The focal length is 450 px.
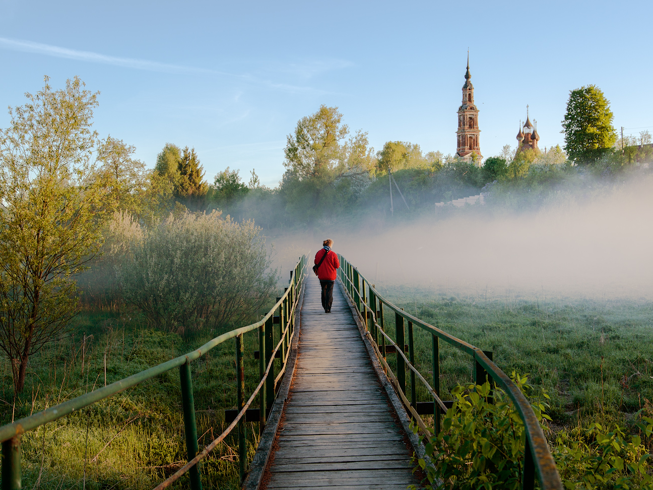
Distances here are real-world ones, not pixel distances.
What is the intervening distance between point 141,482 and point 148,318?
926 centimetres

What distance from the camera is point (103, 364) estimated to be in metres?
10.6

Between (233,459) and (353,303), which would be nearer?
(233,459)

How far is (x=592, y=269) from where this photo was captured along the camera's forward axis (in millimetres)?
27600

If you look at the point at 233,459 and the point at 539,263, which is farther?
the point at 539,263

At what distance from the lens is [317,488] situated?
340cm

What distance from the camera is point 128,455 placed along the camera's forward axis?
6.71 m

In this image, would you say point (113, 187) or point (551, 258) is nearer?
point (113, 187)

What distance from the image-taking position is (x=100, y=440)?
7179mm

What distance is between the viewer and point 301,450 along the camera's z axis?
13.5ft

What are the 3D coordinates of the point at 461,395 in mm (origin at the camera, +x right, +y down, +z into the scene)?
(683, 764, 2262)

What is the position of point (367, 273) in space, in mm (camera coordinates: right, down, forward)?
(2992, 2075, 32582)

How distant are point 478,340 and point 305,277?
508 inches

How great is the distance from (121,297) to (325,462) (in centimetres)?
1541

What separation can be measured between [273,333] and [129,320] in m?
11.5

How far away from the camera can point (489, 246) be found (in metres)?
39.2

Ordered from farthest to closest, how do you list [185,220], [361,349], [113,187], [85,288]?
[85,288] → [185,220] → [113,187] → [361,349]

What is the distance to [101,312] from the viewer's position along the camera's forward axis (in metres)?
16.9

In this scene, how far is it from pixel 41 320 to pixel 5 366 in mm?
2056

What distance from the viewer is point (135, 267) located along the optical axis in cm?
1425

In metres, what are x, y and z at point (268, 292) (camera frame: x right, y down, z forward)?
(-2.20, 1.83, 17.23)

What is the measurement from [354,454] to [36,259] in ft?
27.2

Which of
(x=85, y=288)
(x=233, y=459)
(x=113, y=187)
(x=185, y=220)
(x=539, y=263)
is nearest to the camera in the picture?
(x=233, y=459)
